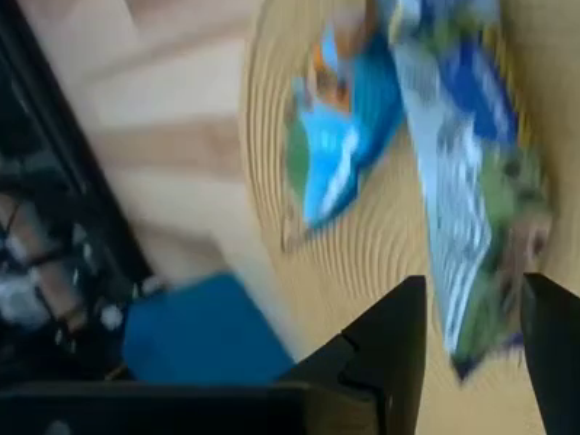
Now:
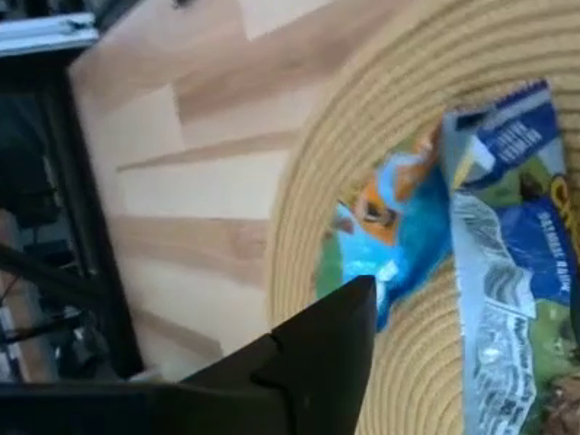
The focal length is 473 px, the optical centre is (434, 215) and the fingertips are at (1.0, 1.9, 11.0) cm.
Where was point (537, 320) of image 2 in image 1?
[483, 166]
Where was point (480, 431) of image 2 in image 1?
[445, 273]
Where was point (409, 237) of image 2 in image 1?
[364, 108]
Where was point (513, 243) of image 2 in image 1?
[455, 93]
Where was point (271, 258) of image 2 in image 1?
[246, 148]
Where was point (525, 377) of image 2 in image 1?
[481, 224]
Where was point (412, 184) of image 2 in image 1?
[355, 49]
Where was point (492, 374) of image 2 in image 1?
[452, 226]
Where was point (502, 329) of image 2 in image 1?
[456, 183]
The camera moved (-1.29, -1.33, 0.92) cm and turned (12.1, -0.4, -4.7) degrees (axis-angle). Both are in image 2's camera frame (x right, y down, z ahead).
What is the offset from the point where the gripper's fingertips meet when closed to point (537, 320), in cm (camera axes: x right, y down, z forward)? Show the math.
Match in image 1: (483, 166)
Lens distortion: small
Corrected for the turn = (483, 166) rotated by (-12.1, 0.4, 4.7) degrees = (486, 270)
Shift in x = 486 - 537 = -51 px
Pixels from centre = 486 - 434 = 52 px
Depth = (focal length × move right - pixels from centre × move ahead) / shift = (473 × (-1.29) - 52 × 0.92) / (-51) = (-610.17 - 47.84) / (-51) = -658.01 / (-51) = 12.9 cm
Right of the camera = (x - centre x) × depth / focal length = (537 - 434) × 12.9 / 473 = 2.8 cm
Down from the camera = (y - centre y) × depth / focal length = (320 - 215) × 12.9 / 473 = 2.9 cm
Offset = (right, down, depth) - fingertips = (2.8, 2.9, 12.9) - (1.0, 1.9, 11.0) = (1.8, 1.0, 1.9) cm
Between the fingers? no
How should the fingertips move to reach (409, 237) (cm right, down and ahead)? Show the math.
Match in image 1: (364, 108)
Lens distortion: small
Corrected for the turn = (364, 108) rotated by (-12.1, 0.4, 4.7) degrees = (374, 205)
Shift in x = 374 - 409 = -35 px
Pixels from centre = 374 - 434 = -60 px
Depth = (focal length × move right - pixels from centre × move ahead) / shift = (473 × (-1.29) - (-60) × 0.92) / (-35) = (-610.17 - (-55.2)) / (-35) = -554.97 / (-35) = 15.9 cm
Right of the camera = (x - centre x) × depth / focal length = (409 - 434) × 15.9 / 473 = -0.8 cm
Down from the camera = (y - centre y) × depth / focal length = (237 - 215) × 15.9 / 473 = 0.7 cm
Offset = (right, down, depth) - fingertips = (-0.8, 0.7, 15.9) - (1.0, 1.9, 11.0) = (-1.8, -1.2, 4.9) cm
Between the fingers? no
